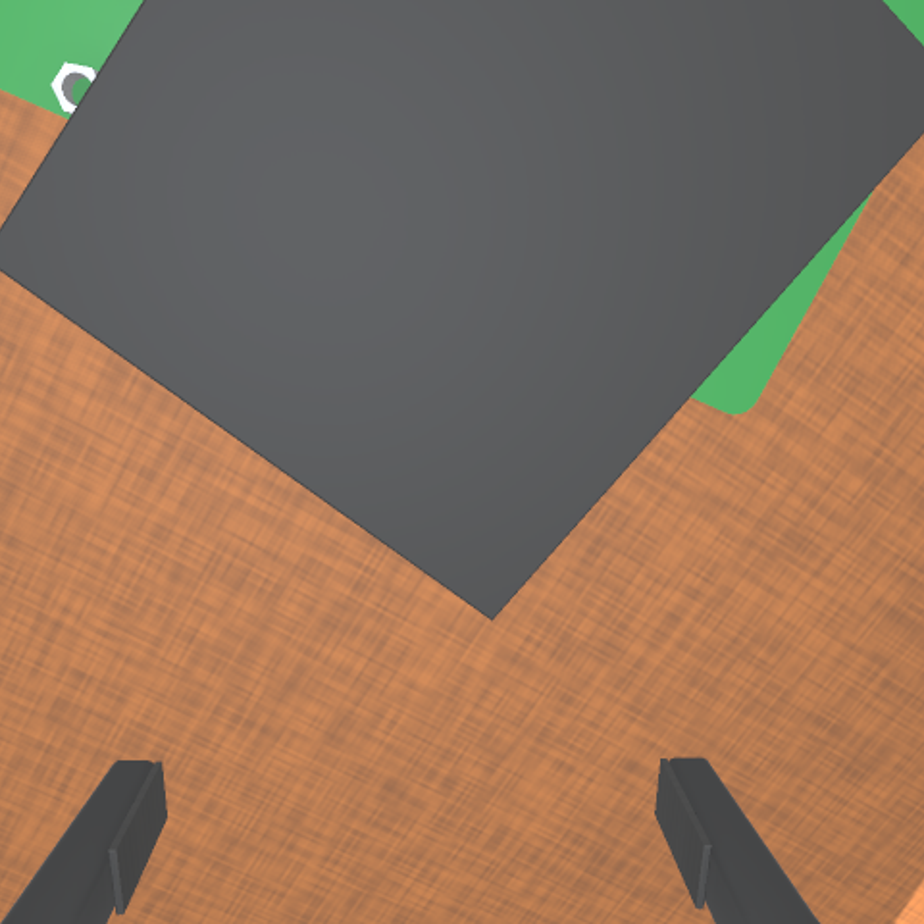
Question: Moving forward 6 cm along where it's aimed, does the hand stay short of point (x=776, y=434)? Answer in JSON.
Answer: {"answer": true}

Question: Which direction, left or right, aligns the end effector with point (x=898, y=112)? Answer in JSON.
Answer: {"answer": "right"}

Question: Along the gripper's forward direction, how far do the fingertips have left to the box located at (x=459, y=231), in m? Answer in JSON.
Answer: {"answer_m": 0.066}

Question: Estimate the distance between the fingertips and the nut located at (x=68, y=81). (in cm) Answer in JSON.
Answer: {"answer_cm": 21.4}

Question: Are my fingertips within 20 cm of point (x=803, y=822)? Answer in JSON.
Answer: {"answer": false}

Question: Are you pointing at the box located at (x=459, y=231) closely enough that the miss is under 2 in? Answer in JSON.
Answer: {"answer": false}

